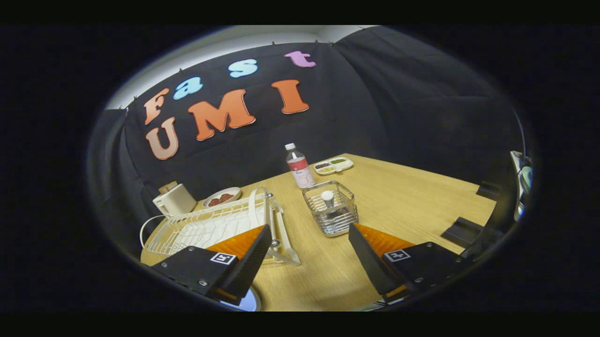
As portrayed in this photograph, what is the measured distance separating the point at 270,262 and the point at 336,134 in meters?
0.760

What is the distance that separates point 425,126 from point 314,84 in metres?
0.658

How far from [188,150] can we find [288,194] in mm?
635

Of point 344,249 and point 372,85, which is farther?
point 372,85

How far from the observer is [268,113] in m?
0.702

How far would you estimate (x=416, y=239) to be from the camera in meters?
0.175

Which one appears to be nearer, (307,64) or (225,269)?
(225,269)

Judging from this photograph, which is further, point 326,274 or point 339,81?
point 339,81

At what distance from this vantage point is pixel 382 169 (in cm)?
46.9

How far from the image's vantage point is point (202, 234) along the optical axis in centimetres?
35.2

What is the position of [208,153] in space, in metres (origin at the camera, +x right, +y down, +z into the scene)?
(-0.495, -0.129, 0.688)

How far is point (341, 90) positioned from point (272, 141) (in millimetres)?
529

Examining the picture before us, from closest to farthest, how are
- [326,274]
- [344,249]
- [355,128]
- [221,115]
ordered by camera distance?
[326,274], [344,249], [221,115], [355,128]

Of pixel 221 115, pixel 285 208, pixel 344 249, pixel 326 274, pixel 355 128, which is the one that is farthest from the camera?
pixel 355 128

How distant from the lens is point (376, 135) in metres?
0.850

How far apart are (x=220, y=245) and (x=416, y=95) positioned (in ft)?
3.136

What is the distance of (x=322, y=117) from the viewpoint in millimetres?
765

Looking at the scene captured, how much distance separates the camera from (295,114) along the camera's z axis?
0.732 metres

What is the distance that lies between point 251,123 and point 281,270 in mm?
720

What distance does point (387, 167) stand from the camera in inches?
18.64

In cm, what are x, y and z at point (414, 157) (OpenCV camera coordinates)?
(65.9, -12.1, 73.3)

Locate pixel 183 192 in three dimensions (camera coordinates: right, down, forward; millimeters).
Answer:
(-582, 97, 579)

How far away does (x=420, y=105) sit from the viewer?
0.542 m
